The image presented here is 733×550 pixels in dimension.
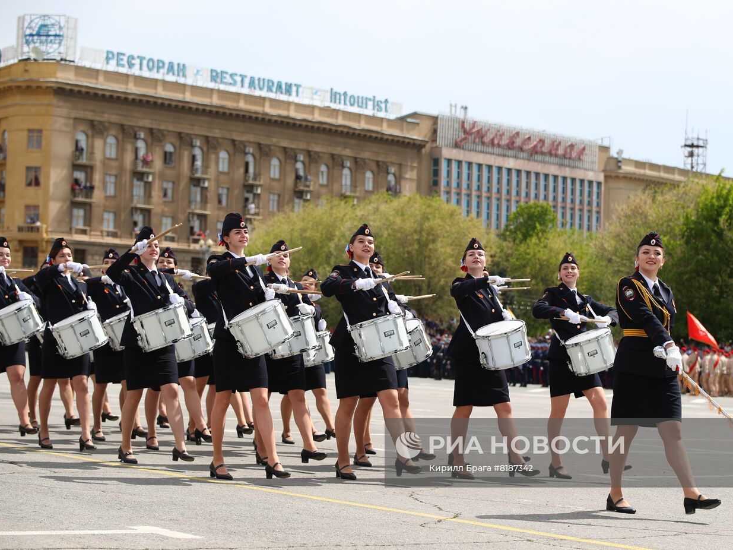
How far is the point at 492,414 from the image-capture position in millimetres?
22371

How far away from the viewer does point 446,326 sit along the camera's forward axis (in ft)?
229

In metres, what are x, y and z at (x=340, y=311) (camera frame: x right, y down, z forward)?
(-1.45, 2.07, 66.47)

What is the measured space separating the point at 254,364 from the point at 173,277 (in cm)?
334

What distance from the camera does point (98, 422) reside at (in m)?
14.9

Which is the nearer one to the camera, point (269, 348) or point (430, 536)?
point (430, 536)

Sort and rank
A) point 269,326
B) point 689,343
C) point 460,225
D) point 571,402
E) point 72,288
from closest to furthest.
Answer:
point 269,326 → point 72,288 → point 571,402 → point 689,343 → point 460,225

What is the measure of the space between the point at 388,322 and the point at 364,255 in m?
0.75

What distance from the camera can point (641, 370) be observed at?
9.74 metres

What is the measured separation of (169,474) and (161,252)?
15.8ft

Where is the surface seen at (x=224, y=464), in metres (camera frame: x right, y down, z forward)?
(-1.48, 1.98, 12.27)

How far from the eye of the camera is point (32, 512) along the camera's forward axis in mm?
8798

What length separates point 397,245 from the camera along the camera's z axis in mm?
66855

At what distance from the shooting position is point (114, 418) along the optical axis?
17984mm

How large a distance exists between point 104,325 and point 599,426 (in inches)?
229

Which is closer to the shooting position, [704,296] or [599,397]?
[599,397]

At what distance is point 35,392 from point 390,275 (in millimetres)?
6500

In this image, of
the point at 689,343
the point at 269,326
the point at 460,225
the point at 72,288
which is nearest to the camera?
the point at 269,326

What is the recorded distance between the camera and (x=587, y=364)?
40.5 feet

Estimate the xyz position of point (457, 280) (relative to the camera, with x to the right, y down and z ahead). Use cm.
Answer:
(97, 6, 1235)

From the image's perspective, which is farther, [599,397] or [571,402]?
[571,402]

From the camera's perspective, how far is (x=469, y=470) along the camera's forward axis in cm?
1221

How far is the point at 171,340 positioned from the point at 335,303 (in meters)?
55.7
